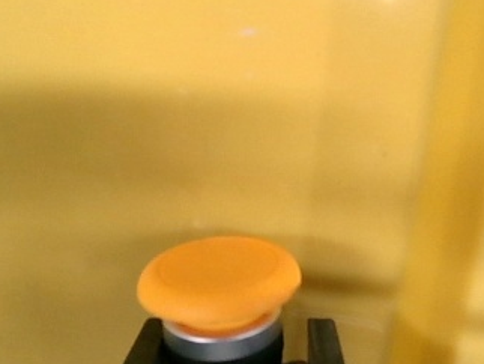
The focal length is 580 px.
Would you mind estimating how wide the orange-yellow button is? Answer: 1.4 inches
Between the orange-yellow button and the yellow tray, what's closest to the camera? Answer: the orange-yellow button
